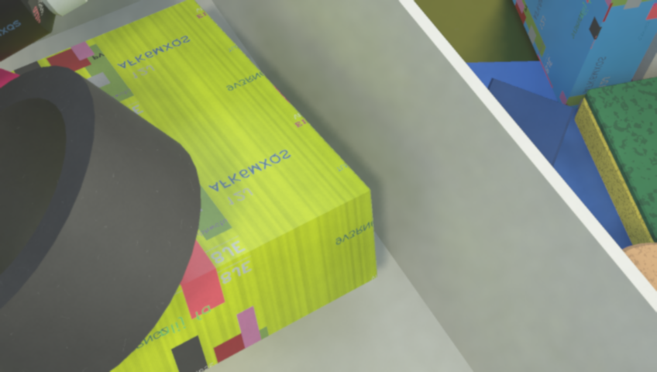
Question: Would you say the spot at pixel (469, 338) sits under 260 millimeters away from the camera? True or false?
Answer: false

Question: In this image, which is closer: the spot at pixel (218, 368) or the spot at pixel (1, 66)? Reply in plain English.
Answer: The spot at pixel (218, 368), by the look of it.

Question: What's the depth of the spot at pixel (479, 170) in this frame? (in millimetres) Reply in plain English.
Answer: Close to 370 millimeters.

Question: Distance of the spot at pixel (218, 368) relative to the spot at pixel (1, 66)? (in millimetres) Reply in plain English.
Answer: My estimate is 222 millimeters.

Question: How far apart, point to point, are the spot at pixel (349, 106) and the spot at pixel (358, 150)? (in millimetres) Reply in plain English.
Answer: 26 millimeters or so.

